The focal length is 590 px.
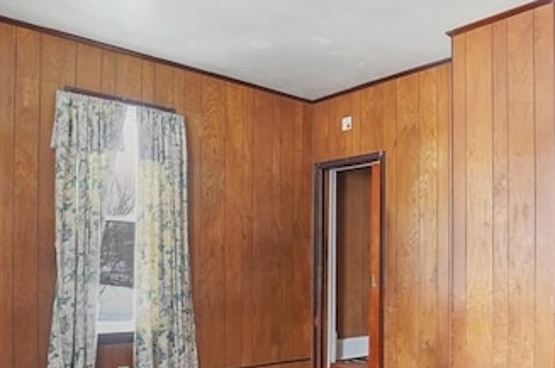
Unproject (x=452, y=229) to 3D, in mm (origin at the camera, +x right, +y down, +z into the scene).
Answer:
(1263, 330, 4114)

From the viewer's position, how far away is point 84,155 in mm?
4534

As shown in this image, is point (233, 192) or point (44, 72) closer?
point (44, 72)

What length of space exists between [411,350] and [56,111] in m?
3.36

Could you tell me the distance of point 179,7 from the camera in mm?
4078

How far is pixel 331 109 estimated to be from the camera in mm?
5916

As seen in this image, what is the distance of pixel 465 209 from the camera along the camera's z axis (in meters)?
4.01

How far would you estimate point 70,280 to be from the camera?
4293 mm

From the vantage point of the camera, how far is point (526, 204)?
11.9ft

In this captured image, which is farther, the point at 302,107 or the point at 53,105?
the point at 302,107

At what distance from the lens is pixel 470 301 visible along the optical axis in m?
3.87

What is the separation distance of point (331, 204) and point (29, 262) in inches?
111

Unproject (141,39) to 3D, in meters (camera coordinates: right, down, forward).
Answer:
(-0.99, -1.06, 4.69)

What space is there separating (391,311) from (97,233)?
8.28 ft

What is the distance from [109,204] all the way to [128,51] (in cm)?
122

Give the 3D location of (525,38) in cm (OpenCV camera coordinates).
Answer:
(161, -94, 378)

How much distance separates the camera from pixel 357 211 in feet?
21.1

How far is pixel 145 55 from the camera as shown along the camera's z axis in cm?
501

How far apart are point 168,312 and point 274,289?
47.0 inches

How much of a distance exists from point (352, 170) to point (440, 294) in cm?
207

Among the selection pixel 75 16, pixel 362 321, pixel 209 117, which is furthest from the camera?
pixel 362 321

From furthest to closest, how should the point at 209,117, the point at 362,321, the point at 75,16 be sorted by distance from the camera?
the point at 362,321
the point at 209,117
the point at 75,16

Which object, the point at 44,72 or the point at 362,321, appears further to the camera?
the point at 362,321
